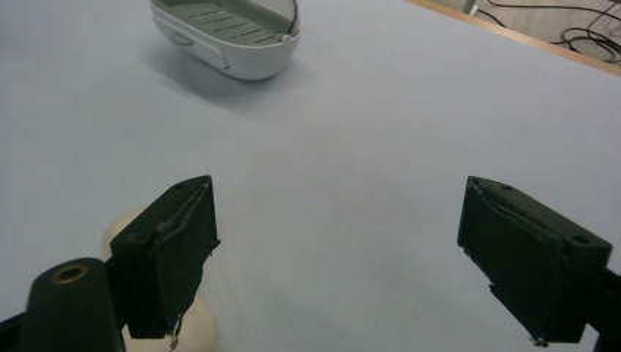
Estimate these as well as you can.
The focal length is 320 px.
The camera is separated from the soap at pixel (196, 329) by 0.173 meters.
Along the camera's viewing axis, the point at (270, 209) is 0.219 meters out.
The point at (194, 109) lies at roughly 0.265 meters from the camera.
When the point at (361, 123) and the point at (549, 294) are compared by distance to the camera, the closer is the point at (549, 294).
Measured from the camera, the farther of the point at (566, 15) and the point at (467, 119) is the point at (566, 15).
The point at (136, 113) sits 0.259 meters from the camera.
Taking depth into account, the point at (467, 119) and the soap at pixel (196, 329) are 0.262 meters apart.
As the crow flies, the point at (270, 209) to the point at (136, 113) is 0.142 meters.
